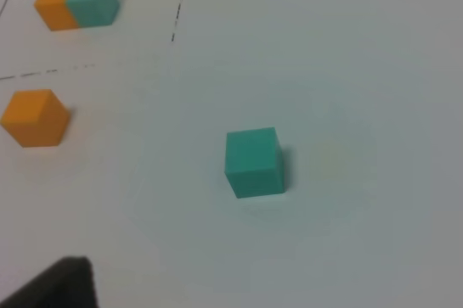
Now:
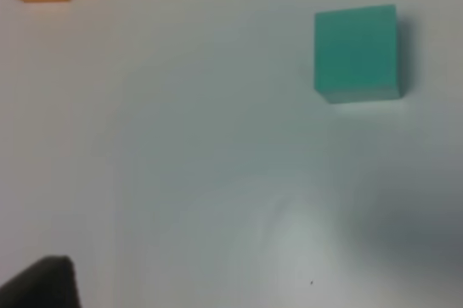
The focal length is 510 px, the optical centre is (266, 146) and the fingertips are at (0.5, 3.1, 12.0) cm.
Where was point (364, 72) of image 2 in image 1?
[256, 161]
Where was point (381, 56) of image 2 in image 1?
[266, 152]
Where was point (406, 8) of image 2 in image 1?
[286, 143]
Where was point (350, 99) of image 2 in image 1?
[250, 191]
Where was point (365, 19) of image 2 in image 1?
[257, 135]
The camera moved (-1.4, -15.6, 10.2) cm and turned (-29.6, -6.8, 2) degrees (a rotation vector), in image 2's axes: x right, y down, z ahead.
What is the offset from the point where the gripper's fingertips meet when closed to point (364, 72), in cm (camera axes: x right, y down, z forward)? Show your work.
In image 1: (256, 161)
Lens distortion: small
Corrected for the turn = (256, 161) rotated by (29.6, 6.8, -2) degrees = (316, -126)
Disparity in y = -126 − 72 = -198 px
Pixels from centre = -126 − 146 = -272 px
Depth = (focal length × move down − pixels from centre × move ahead) / disparity = (510 × (-15.6) − (-272) × 10.2) / (-198) = (-7956 − (-2774.4)) / (-198) = -5181.6 / (-198) = 26.2 cm
Right of the camera = (x − centre x) × depth / focal length = (364 − 266) × 26.2 / 510 = 5.0 cm
Down from the camera = (y − centre y) × depth / focal length = (72 − 146) × 26.2 / 510 = -3.8 cm
From the fingertips = (right, down, depth) − fingertips = (5.0, -3.8, 26.2) − (0.5, 3.1, 12.0) = (4.5, -6.9, 14.2) cm
Between the fingers? no
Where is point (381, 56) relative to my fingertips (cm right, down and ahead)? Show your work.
In image 1: (266, 152)
Lens distortion: small
Corrected for the turn = (266, 152) rotated by (29.6, 6.8, -2) degrees = (328, -138)
Disparity in y = -138 − 56 = -194 px
Pixels from centre = -138 − 146 = -284 px
Depth = (focal length × move down − pixels from centre × move ahead) / disparity = (510 × (-15.6) − (-284) × 10.2) / (-194) = (-7956 − (-2896.8)) / (-194) = -5059.2 / (-194) = 26.1 cm
Right of the camera = (x − centre x) × depth / focal length = (381 − 266) × 26.1 / 510 = 5.9 cm
Down from the camera = (y − centre y) × depth / focal length = (56 − 146) × 26.1 / 510 = -4.6 cm
From the fingertips = (right, down, depth) − fingertips = (5.9, -4.6, 26.1) − (0.5, 3.1, 12.0) = (5.4, -7.7, 14.1) cm
Between the fingers? no
